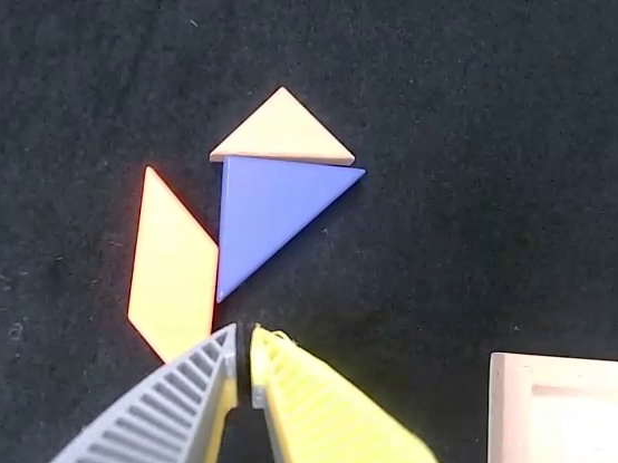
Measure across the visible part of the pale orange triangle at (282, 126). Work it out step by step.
Physical span ≈ 2.4 cm
Edges: (282, 158), (284, 87)
Apparent span = sqrt((284 - 282)^2 + (158 - 87)^2) = 71 px
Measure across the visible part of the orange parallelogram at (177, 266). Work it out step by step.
Physical span ≈ 2.6 cm
Edges: (134, 261), (216, 271)
Apparent span = sqrt((216 - 134)^2 + (271 - 261)^2) = 83 px
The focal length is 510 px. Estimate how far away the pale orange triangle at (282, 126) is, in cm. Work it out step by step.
Distance = focal length * physical span / apparent span = 510 * 2.4 / 71 = 17.2 cm
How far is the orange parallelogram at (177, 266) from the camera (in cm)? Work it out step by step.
Distance = focal length * physical span / apparent span = 510 * 2.6 / 83 = 16.0 cm
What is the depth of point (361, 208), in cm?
17.6
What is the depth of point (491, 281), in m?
0.179
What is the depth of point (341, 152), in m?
0.169
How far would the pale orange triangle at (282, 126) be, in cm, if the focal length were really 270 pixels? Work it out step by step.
Distance = focal length * physical span / apparent span = 270 * 2.4 / 71 = 9.1 cm
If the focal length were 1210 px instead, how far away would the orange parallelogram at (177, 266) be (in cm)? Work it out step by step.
Distance = focal length * physical span / apparent span = 1210 * 2.6 / 83 = 37.9 cm
